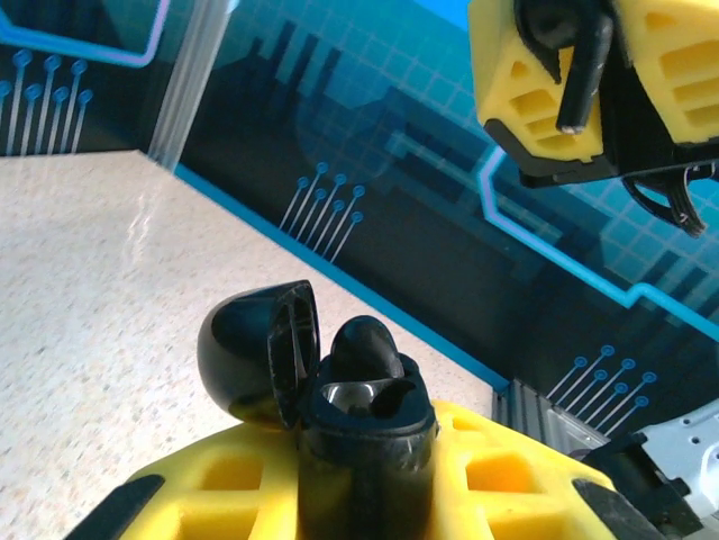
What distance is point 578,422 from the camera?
707 mm

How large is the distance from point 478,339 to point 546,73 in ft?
2.182

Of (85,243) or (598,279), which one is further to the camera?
(598,279)

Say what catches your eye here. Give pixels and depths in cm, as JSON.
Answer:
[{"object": "black charging case", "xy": [365, 457], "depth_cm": 5.7}]

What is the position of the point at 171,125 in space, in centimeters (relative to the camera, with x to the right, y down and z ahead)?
(-32.8, -25.1, 75.9)

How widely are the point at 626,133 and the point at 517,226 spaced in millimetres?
542

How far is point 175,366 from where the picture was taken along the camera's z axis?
0.408 meters

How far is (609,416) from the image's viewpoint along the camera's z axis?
69.6cm

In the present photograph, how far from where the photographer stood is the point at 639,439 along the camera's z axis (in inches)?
15.10

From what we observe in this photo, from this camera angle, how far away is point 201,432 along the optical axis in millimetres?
363

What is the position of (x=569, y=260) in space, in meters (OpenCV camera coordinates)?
(0.314, -0.013, 0.653)

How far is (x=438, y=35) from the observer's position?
0.622 m

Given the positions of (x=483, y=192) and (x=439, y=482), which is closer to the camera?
(x=439, y=482)

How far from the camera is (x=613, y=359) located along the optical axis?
0.671m

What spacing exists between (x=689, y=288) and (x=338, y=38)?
2.060 ft

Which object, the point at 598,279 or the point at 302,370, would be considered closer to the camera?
the point at 302,370

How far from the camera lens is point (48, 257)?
0.441 meters

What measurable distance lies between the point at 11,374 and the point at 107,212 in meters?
0.284
